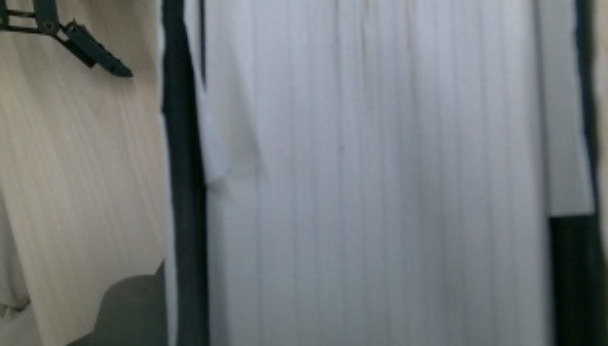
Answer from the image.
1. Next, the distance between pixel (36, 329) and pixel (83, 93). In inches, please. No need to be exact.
roughly 8 in
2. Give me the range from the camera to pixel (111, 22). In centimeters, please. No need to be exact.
roughly 27 cm
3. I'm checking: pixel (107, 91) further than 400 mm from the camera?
no
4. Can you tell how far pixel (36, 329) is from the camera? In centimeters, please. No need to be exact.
roughly 33 cm
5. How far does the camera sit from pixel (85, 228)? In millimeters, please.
roughly 250 mm
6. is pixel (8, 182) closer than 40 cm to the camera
yes
